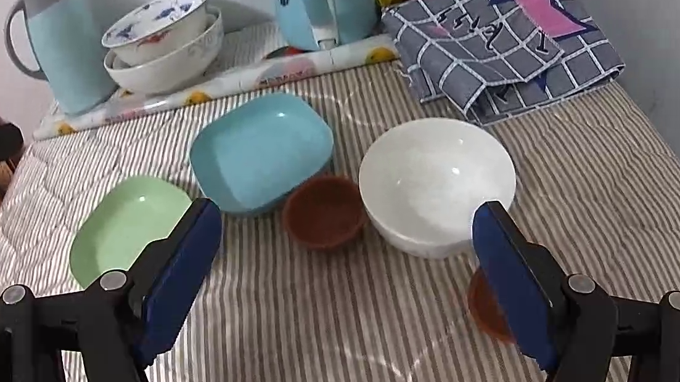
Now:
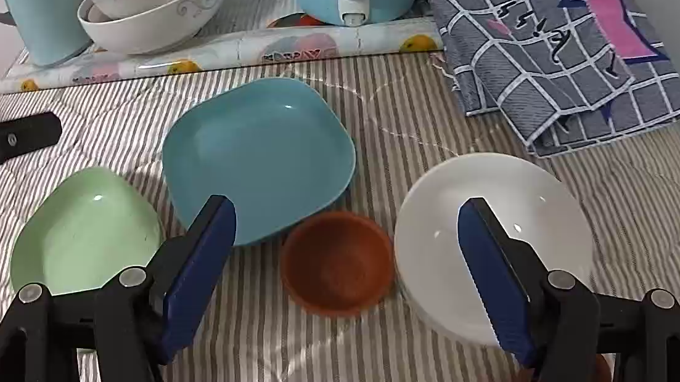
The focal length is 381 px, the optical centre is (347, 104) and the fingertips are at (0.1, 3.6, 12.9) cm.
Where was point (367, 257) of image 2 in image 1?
[349, 205]
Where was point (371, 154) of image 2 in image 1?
[348, 141]
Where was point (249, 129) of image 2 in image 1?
[253, 134]
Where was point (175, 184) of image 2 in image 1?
[202, 181]
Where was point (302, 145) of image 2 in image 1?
[294, 140]
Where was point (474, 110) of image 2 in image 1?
[426, 97]
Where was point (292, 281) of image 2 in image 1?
[294, 229]
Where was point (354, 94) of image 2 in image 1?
[333, 100]
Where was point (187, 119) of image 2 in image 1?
[204, 134]
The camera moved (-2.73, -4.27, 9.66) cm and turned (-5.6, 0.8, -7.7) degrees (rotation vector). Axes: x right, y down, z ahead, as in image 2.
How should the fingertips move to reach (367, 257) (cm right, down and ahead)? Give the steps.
Same point in image 1: (349, 205)
Lens distortion: small
With the camera's turn undone = (349, 205) rotated by (5.6, -0.8, 7.7) degrees = (333, 165)
Shift in y = 165 - 257 = -92 px
Pixels from centre = 165 - 104 = 61 px
Depth = (focal length * move down - pixels from centre * move ahead) / shift = (381 * (-4.27) - 61 * 9.66) / (-92) = (-1626.87 - 589.26) / (-92) = -2216.13 / (-92) = 24.1 cm
Right of the camera ≈ 1.3 cm
Down from the camera ≈ 10.3 cm
Offset = (right, down, depth) - fingertips = (1.3, 10.3, 24.1) - (0.1, 3.6, 12.9) = (1.2, 6.7, 11.2) cm
Would the fingertips close on that exact spot? no
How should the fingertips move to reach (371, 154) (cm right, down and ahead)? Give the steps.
Same point in image 1: (348, 141)
Lens distortion: small
With the camera's turn undone = (348, 141) rotated by (5.6, -0.8, 7.7) degrees = (340, 103)
Shift in y = 103 - 154 = -51 px
Pixels from centre = 103 - 104 = -1 px
Depth = (focal length * move down - pixels from centre * move ahead) / shift = (381 * (-4.27) - (-1) * 9.66) / (-51) = (-1626.87 - (-9.66)) / (-51) = -1617.21 / (-51) = 31.7 cm
Right of the camera = (x - centre x) * depth / focal length = (371 - 347) * 31.7 / 381 = 2.0 cm
Down from the camera = (y - centre y) * depth / focal length = (154 - 104) * 31.7 / 381 = 4.2 cm
Offset = (right, down, depth) - fingertips = (2.0, 4.2, 31.7) - (0.1, 3.6, 12.9) = (1.9, 0.6, 18.8) cm
Would the fingertips close on that exact spot? no
